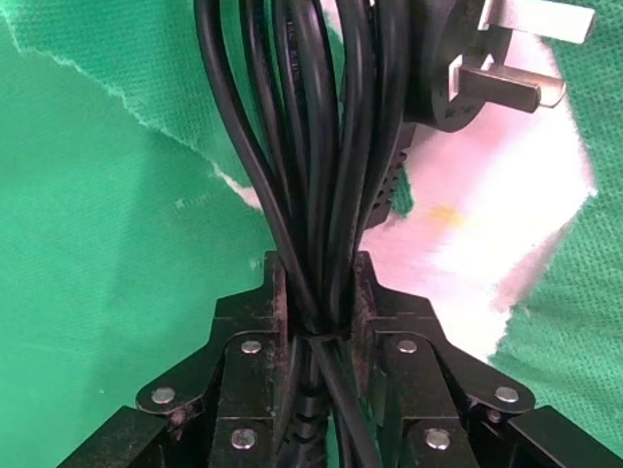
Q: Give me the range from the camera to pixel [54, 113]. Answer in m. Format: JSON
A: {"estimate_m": 0.17}
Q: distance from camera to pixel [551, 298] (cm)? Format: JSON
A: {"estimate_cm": 16}
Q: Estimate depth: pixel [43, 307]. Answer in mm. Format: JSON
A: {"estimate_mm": 200}
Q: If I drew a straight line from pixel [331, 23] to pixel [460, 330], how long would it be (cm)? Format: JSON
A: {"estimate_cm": 9}
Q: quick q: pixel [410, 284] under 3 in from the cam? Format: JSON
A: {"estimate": false}
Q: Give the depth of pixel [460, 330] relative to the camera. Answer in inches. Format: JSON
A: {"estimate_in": 7}
